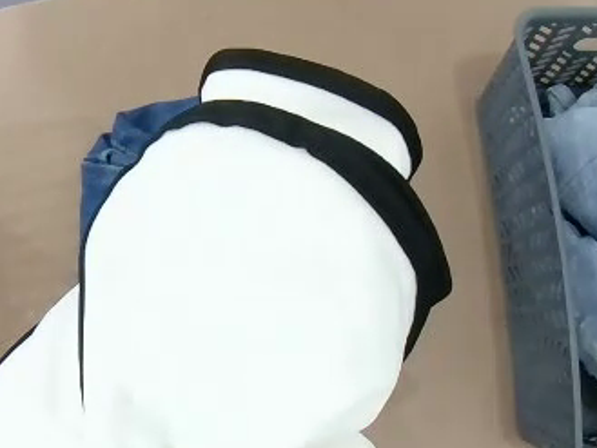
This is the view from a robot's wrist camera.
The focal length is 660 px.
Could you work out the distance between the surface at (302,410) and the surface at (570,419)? 29.1 centimetres
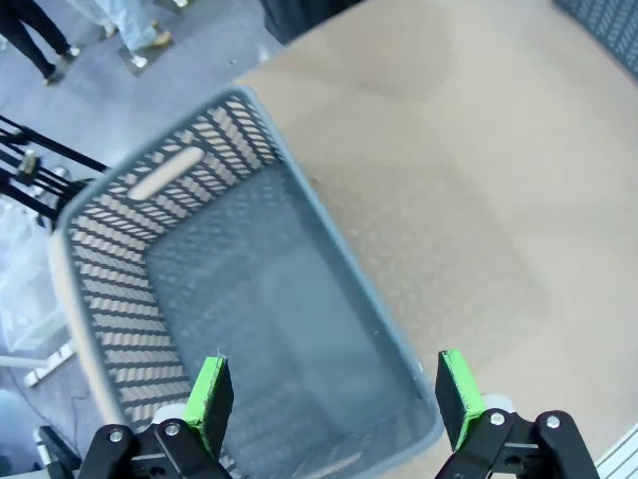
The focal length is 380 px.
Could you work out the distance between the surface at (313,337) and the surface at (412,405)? 11.1 centimetres
